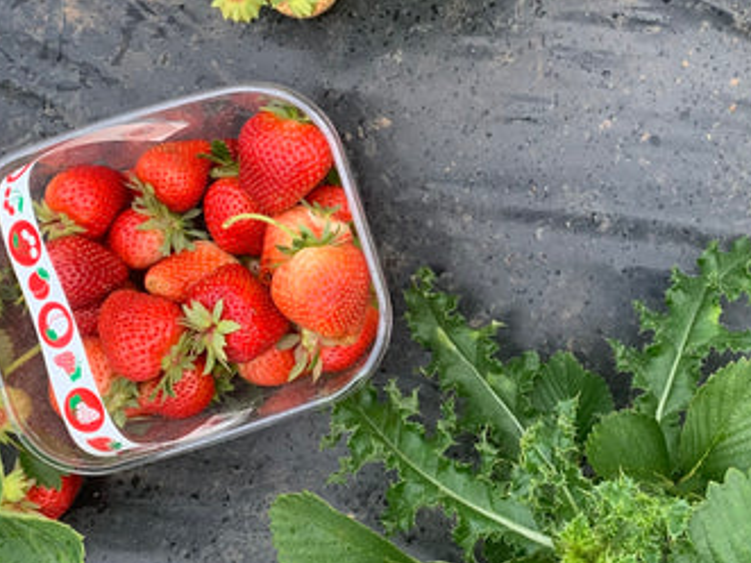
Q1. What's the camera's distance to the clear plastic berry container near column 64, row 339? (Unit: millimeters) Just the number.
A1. 692

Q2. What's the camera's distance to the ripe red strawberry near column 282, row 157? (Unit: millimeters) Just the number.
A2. 710

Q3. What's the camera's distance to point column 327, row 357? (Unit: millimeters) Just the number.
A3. 726

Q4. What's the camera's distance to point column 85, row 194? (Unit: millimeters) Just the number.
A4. 717

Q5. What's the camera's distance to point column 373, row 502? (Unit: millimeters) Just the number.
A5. 770

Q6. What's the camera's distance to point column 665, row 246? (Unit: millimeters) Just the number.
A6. 762

